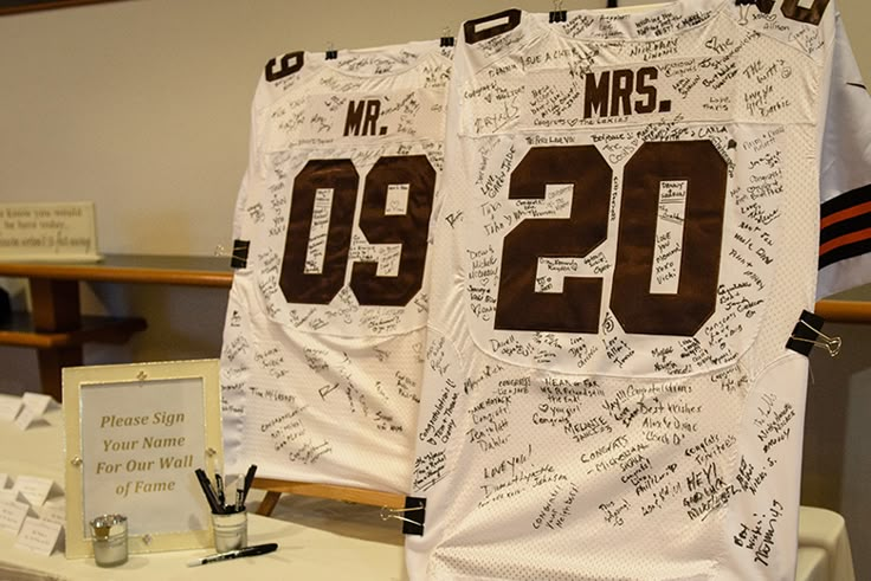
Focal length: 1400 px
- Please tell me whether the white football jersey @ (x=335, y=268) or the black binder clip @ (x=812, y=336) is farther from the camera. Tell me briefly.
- The white football jersey is deeper.
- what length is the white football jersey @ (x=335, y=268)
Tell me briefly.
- I'd guess 67cm.
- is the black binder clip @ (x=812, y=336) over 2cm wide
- Yep.
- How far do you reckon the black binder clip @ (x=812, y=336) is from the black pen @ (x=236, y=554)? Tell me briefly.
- Close to 84cm.
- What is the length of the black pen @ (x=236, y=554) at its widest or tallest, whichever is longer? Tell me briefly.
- Approximately 13cm.
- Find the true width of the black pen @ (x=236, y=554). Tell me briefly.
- Somewhere near 1cm.
